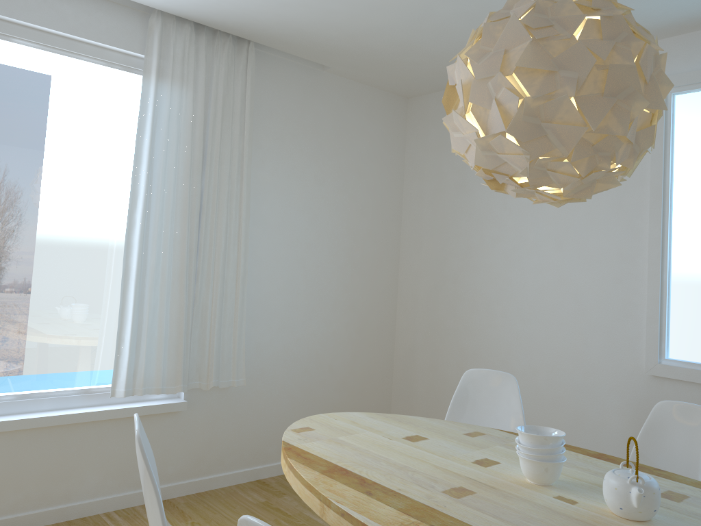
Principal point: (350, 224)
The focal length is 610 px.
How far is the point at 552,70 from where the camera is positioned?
61.0 inches

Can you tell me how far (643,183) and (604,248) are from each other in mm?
415

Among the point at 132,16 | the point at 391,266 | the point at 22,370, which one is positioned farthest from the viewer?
the point at 391,266

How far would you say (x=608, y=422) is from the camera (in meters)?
3.34

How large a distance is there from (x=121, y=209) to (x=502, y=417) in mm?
2287

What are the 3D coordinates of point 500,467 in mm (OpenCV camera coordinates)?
(503, 811, 2027)

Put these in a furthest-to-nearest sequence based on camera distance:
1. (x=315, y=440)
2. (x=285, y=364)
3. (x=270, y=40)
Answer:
(x=285, y=364)
(x=270, y=40)
(x=315, y=440)

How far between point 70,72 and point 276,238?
4.98 ft

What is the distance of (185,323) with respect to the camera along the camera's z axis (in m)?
3.36

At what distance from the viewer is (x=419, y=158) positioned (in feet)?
15.1

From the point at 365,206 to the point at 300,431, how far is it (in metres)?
2.34

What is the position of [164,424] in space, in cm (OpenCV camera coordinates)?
(-105, 113, 341)

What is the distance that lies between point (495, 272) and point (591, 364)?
0.83 meters

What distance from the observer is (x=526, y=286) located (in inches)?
150

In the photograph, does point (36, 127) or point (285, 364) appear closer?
point (36, 127)

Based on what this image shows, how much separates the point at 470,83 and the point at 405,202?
2956 mm

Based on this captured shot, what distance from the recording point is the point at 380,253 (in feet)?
14.9

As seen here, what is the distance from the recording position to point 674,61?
324 centimetres

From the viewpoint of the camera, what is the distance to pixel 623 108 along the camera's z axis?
5.12ft

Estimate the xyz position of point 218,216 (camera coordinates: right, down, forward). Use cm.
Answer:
(-78, -5, 357)

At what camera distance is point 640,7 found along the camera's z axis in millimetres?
2938

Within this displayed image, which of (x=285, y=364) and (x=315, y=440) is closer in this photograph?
(x=315, y=440)

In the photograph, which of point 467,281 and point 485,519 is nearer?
point 485,519
